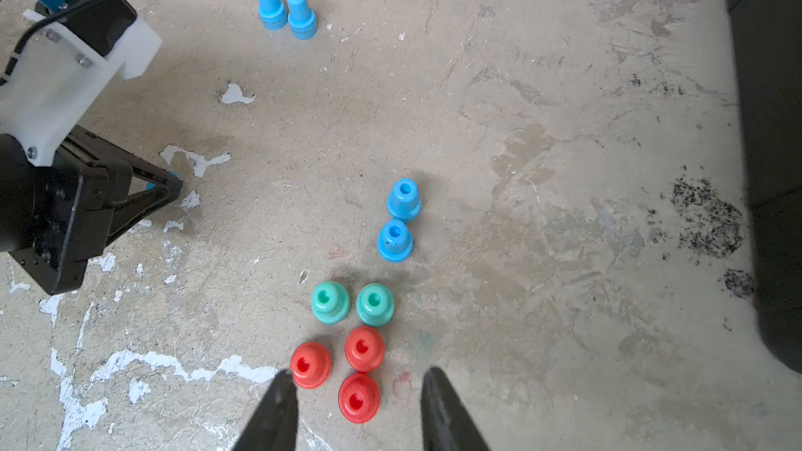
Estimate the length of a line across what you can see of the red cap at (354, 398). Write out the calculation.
Physical size ≈ 2.4 cm
Edge pixels: (338, 398), (379, 398)
Size in pixels = 379 - 338 = 41 px
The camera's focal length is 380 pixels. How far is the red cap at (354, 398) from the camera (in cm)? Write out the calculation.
Distance from the camera = focal length · physical size / size in pixels = 380 · 2.4 / 41 = 22.2 cm
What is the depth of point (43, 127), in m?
0.19
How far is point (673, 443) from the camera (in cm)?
22.8
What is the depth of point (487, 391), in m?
0.24
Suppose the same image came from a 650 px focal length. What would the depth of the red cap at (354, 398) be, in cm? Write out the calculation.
Distance from the camera = focal length · physical size / size in pixels = 650 · 2.4 / 41 = 38.0 cm
